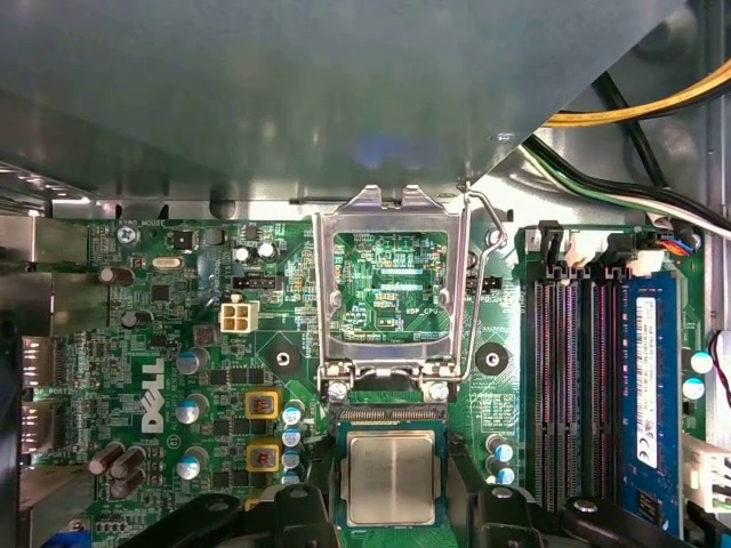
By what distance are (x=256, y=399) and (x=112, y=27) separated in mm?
122

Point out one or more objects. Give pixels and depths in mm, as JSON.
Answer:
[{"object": "dark socket", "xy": [388, 416], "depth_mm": 155}, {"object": "cpu", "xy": [393, 475], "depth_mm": 149}, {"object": "green motherboard", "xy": [173, 377], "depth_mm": 161}]

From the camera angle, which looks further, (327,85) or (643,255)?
(643,255)

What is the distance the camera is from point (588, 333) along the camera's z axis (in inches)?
6.32

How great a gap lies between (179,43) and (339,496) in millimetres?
137

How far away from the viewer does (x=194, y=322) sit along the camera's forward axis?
16.1 centimetres

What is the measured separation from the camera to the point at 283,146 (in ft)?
0.346

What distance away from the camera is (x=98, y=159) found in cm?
11.6

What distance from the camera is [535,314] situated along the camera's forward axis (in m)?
0.163

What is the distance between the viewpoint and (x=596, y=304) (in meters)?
0.159

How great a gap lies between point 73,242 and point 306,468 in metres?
0.111

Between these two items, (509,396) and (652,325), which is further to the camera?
(509,396)

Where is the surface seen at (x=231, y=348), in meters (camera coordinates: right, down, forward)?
(-0.048, 0.025, 0.160)

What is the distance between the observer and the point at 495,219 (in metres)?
0.140

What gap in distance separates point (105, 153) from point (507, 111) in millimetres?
95

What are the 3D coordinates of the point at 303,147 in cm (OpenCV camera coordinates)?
(-1.5, -3.1, 10.6)

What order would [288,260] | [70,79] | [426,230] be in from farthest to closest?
[288,260] > [426,230] > [70,79]

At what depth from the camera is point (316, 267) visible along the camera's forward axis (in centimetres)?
14.1
